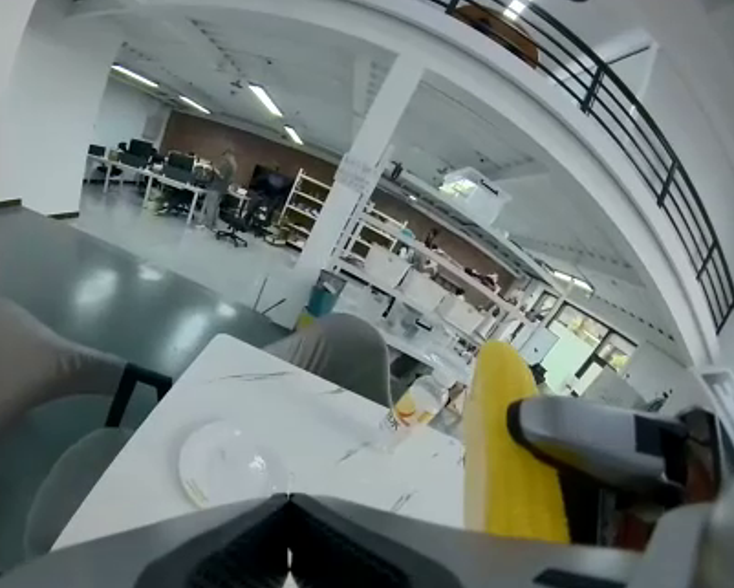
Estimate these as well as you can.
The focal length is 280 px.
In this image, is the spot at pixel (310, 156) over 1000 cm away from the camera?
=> no
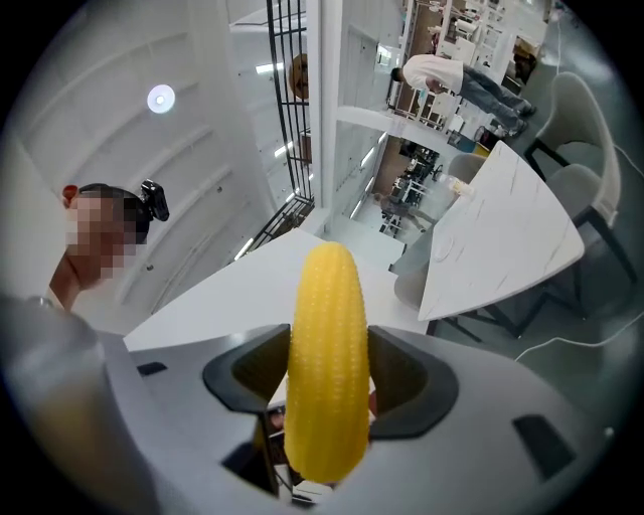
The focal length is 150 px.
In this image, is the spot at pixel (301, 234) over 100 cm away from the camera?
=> yes
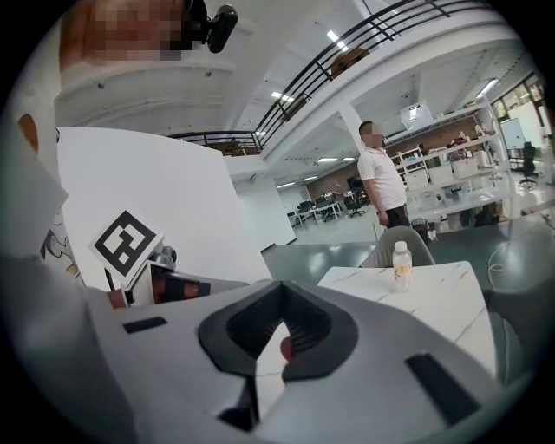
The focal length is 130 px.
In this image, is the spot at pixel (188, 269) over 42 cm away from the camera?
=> yes
